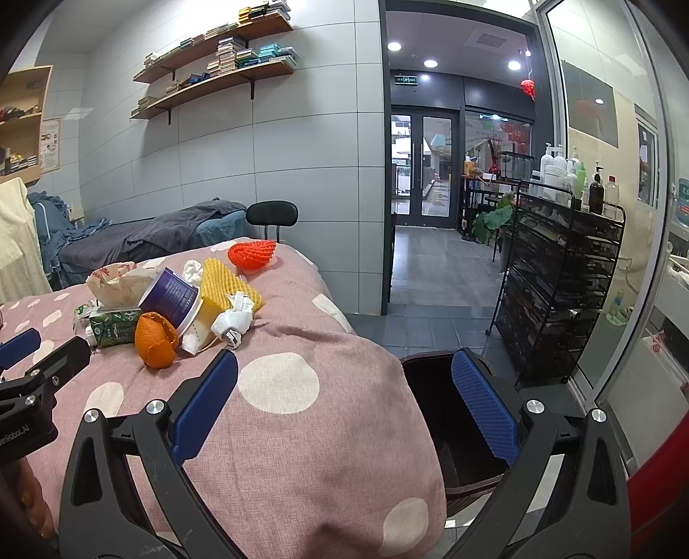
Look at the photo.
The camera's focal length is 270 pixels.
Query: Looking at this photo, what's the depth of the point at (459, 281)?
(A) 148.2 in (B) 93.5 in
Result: (B) 93.5 in
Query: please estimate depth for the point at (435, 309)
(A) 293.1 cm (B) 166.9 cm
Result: (B) 166.9 cm
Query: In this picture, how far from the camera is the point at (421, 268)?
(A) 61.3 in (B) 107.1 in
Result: (B) 107.1 in
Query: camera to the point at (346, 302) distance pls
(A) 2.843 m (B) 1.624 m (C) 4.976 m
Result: (B) 1.624 m
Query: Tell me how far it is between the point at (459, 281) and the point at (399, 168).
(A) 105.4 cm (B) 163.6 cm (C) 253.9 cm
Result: (C) 253.9 cm
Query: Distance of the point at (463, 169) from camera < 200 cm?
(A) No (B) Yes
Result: (A) No
